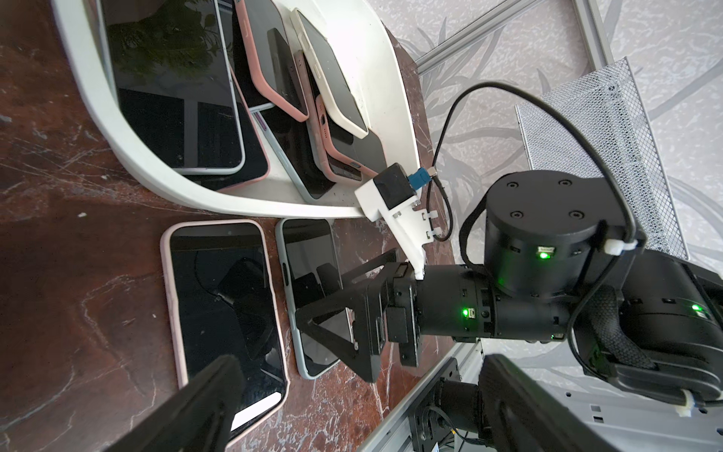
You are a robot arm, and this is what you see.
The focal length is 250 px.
Question: L/R offset to the pink-cased phone near (167, 261) from the tips, in centimeters? No need to be exact. Answer in JSON. Count right as positive.
Answer: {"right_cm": -13}

